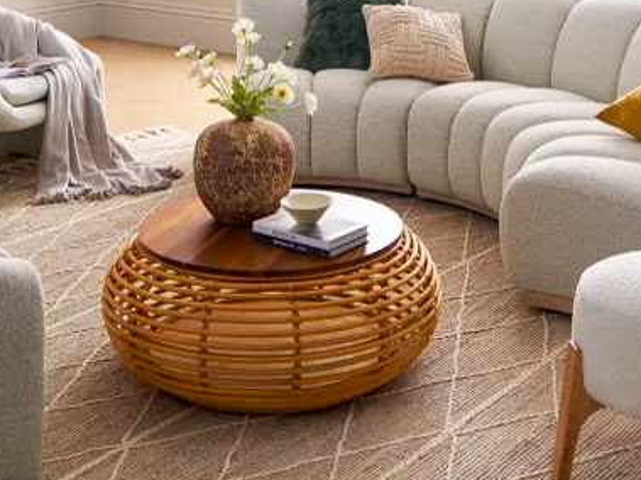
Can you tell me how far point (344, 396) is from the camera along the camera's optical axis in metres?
3.49

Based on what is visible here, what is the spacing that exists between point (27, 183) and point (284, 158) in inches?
90.8

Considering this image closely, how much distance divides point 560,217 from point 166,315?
1.30m

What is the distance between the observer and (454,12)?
18.6 ft

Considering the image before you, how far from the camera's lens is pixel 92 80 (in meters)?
5.98

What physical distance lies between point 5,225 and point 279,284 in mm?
2132

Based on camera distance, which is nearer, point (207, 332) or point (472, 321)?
point (207, 332)

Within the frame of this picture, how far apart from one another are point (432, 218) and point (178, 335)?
6.32ft

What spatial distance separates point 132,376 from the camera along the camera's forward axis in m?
3.77

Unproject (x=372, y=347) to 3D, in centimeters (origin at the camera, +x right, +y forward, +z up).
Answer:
(13, 345, -27)

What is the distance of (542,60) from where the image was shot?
17.7ft

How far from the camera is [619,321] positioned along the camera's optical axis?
295 centimetres

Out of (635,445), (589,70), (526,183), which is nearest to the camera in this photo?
(635,445)

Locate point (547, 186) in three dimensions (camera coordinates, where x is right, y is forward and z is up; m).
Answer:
(0.68, 4.09, 0.16)

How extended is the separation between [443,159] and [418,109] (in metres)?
0.23

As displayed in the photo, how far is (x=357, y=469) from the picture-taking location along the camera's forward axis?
320 cm

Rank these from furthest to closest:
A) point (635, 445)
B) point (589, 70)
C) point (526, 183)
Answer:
point (589, 70)
point (526, 183)
point (635, 445)

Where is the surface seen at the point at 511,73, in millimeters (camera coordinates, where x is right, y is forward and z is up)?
(773, 5501, 674)

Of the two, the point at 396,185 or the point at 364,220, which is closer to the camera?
the point at 364,220

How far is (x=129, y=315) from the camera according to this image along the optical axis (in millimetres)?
3500

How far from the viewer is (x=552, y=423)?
11.3 feet

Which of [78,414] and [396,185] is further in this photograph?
[396,185]

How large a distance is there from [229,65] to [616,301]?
5727 millimetres
